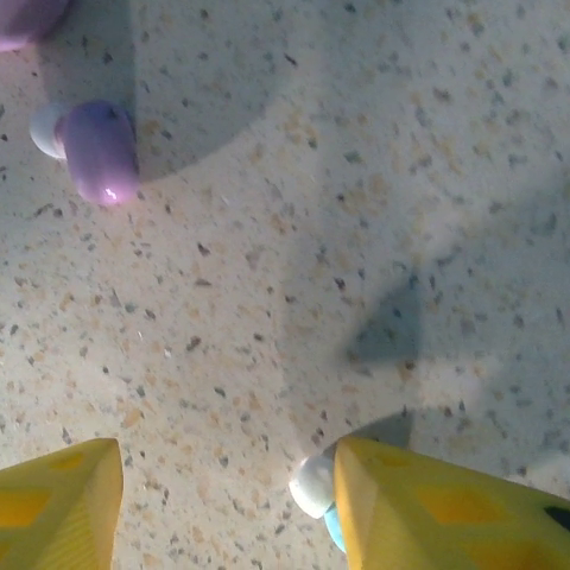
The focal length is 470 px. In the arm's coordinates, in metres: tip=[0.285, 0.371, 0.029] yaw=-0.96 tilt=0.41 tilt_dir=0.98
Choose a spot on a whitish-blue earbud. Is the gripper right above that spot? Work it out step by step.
Whitish-blue earbud: at (314, 486)
Where the gripper would land: (237, 431)
Gap right in the image: about 0.018 m
Gap up in the image: about -0.013 m
Image right, in the arm's axes = (cos(yaw), sin(yaw)) = (cos(-0.96), sin(-0.96)) = (0.574, -0.819)
Image up, in the arm's axes = (-sin(yaw), cos(yaw)) = (0.819, 0.574)
Move = gap right * image right + gap up * image up = 0.018 * (0.574, -0.819) + (-0.013) * (0.819, 0.574) = (0.000, -0.022) m
Target = tip + move = (0.285, 0.371) + (0.000, -0.022) = (0.285, 0.349) m
Distance to move = sqrt(0.000^2 + (-0.022)^2) = 0.022 m
Lined up (within 0.02 m)? 0.022 >= 0.02, so no
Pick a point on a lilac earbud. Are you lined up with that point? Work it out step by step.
Lilac earbud: at (96, 149)
Where the gripper would land: (237, 431)
Gap right in the image: about -0.026 m
Gap up in the image: about 0.062 m
Image right, in the arm's axes = (cos(yaw), sin(yaw)) = (cos(-0.96), sin(-0.96)) = (0.574, -0.819)
Image up, in the arm's axes = (-sin(yaw), cos(yaw)) = (0.819, 0.574)
Move = gap right * image right + gap up * image up = -0.026 * (0.574, -0.819) + 0.062 * (0.819, 0.574) = (0.036, 0.057) m
Target = tip + move = (0.285, 0.371) + (0.036, 0.057) = (0.321, 0.428) m
Distance to move = sqrt(0.036^2 + 0.057^2) = 0.067 m
Lined up (within 0.02 m)? 0.067 >= 0.02, so no
